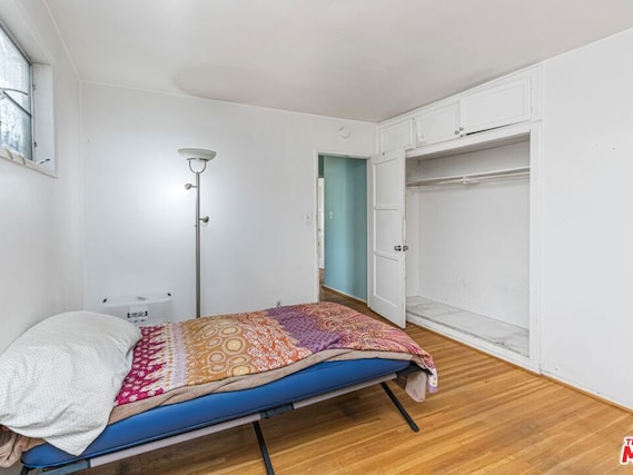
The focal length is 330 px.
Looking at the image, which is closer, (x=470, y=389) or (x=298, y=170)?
(x=470, y=389)

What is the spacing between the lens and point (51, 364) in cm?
126

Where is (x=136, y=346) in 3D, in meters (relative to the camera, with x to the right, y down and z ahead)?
(-1.03, 0.62, 1.92)

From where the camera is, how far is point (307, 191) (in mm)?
3907

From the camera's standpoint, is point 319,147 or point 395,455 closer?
point 395,455

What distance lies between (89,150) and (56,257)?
1319mm

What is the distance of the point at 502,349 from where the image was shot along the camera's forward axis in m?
2.98

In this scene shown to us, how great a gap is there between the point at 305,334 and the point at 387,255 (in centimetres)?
221

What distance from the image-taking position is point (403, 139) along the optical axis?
3.94 metres

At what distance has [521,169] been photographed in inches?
122

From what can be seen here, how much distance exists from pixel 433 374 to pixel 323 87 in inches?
101

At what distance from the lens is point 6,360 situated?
1.22 meters

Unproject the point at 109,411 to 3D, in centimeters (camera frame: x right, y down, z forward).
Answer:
(-82, 69, 132)

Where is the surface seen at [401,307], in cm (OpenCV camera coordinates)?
(96, 79, 375)

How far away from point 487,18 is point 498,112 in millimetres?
1053

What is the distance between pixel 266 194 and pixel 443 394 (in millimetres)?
2542

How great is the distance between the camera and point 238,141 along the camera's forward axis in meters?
3.55

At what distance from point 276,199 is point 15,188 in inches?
95.8

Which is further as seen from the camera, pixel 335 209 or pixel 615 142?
pixel 335 209

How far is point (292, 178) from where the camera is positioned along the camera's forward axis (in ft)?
12.6

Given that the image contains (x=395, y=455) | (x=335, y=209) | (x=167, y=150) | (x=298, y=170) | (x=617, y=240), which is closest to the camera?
(x=395, y=455)

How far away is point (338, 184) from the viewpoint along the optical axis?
5.56 m

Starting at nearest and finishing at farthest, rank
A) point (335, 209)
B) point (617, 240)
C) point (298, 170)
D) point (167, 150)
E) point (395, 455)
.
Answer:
1. point (395, 455)
2. point (617, 240)
3. point (167, 150)
4. point (298, 170)
5. point (335, 209)
